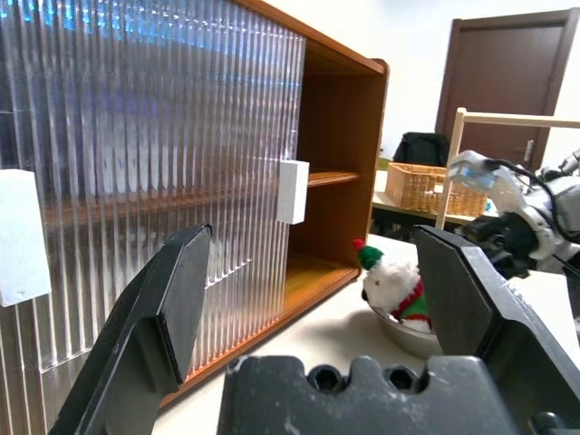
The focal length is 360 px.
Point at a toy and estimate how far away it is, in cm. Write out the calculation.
Position in the image: (391, 285)
Endpoints: (381, 312), (403, 261)
Size in pixels = sqrt((403 - 381)^2 + (312 - 261)^2) = 56 px
Physical size: about 6.4 cm
Distance = focal length * physical size / size in pixels = 360 * 6.4 / 56 = 41.1 cm
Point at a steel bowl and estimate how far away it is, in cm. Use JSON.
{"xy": [420, 343], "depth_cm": 36.3}
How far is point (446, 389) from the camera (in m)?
0.056
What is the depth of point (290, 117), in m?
0.326
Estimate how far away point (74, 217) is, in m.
0.187
